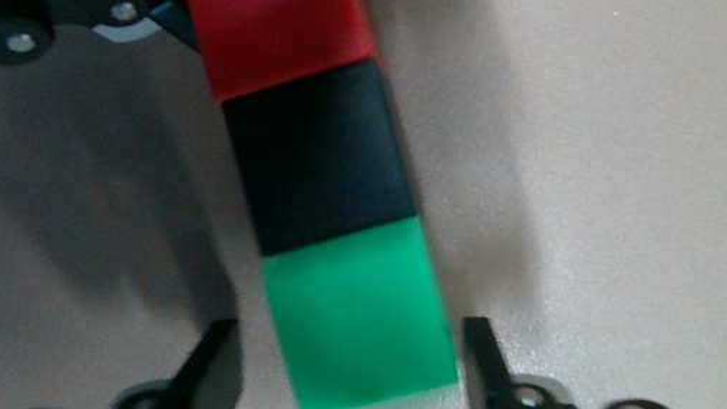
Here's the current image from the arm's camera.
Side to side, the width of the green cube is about 3.6 cm.
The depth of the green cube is 12.0 cm.
